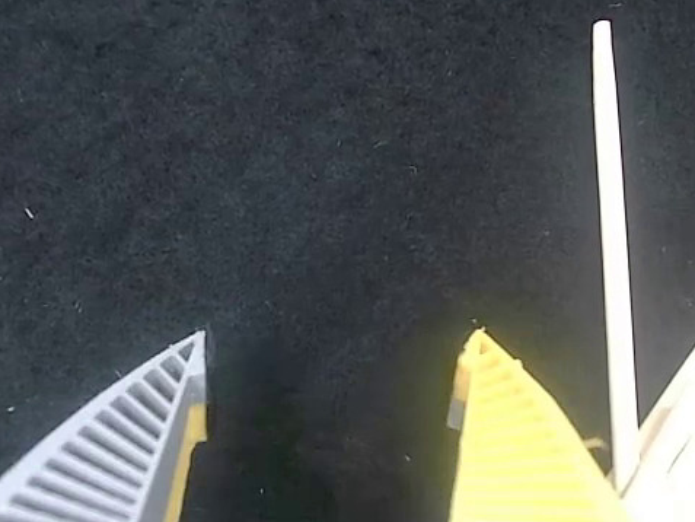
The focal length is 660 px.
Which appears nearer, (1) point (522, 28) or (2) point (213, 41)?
(2) point (213, 41)

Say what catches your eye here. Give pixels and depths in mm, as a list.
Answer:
- chopstick (614,238): 185 mm

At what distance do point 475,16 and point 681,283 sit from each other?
0.298 feet

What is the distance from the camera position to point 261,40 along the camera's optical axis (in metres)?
0.168

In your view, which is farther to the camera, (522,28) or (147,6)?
(522,28)

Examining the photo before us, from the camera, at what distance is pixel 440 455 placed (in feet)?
0.524

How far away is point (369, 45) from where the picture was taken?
0.176 meters

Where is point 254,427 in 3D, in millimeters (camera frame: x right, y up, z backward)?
(-21, -38, -149)

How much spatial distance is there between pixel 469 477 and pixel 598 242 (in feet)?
0.337

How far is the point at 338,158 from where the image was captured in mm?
167

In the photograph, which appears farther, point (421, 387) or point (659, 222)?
point (659, 222)

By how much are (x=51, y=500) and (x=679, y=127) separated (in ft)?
0.619

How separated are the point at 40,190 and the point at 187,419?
7.2cm

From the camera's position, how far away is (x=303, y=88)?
16.9 cm

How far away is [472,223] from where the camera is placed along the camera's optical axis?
0.174m

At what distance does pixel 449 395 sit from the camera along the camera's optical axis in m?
0.163

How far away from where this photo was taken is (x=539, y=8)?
194 millimetres

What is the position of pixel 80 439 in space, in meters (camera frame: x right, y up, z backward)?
(-0.037, -0.025, -0.091)
